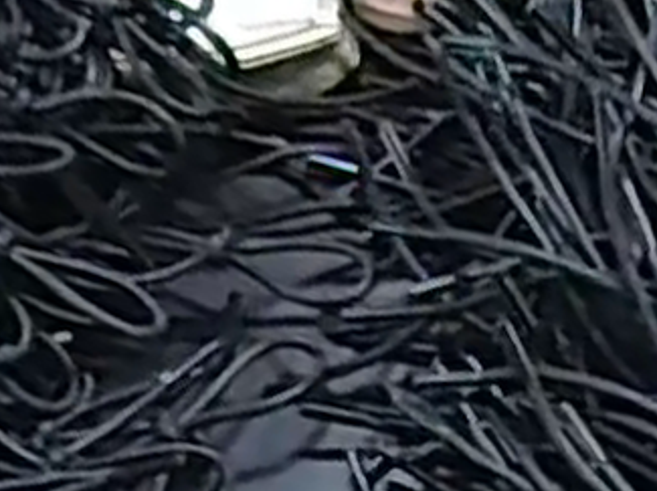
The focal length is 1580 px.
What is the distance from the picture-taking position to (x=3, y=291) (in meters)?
0.345

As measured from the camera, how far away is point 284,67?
0.404 meters

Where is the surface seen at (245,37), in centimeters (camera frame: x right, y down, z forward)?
(-2.0, -5.1, 40.0)

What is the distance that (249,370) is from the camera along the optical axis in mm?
353

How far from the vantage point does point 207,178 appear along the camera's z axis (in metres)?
0.393

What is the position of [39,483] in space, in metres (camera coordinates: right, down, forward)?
(-0.057, 0.047, 0.317)

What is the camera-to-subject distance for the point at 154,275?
35.6 centimetres

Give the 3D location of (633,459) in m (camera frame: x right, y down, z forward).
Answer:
(0.059, 0.041, 0.300)

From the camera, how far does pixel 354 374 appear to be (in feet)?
1.153

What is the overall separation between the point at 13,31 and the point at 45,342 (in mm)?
85

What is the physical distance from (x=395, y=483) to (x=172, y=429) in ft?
0.159

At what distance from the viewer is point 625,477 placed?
0.977ft

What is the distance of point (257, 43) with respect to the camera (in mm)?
397

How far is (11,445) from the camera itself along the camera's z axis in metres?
0.329

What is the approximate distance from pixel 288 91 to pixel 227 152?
0.97 inches
